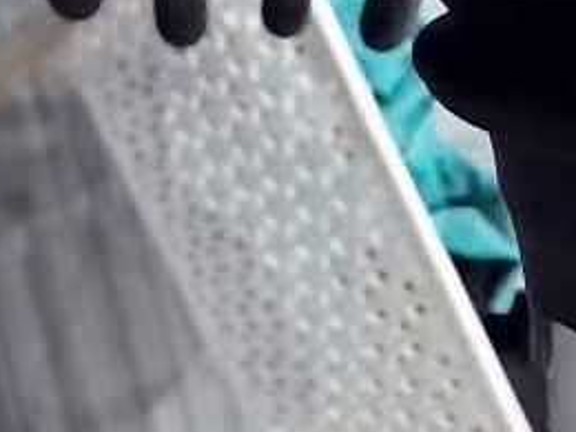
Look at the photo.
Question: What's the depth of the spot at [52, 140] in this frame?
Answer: The estimated depth of the spot at [52, 140] from the camera is 29.7 inches.

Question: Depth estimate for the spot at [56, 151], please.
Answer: Relative to the camera, the spot at [56, 151] sits at a depth of 29.8 inches.

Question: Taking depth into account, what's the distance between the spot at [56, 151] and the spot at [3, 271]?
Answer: The distance from the spot at [56, 151] to the spot at [3, 271] is 6.1 inches.

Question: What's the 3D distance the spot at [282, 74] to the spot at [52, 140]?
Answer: The actual distance between the spot at [282, 74] and the spot at [52, 140] is close to 23.5 inches.

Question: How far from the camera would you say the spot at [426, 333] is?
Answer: The spot at [426, 333] has a depth from the camera of 9.4 inches.

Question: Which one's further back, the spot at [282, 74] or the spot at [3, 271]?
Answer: Of the two, the spot at [282, 74] and the spot at [3, 271], the farther is the spot at [3, 271].

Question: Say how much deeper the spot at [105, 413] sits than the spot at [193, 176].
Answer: Taking the spot at [193, 176] as the reference, the spot at [105, 413] is farther away by 19.1 inches.

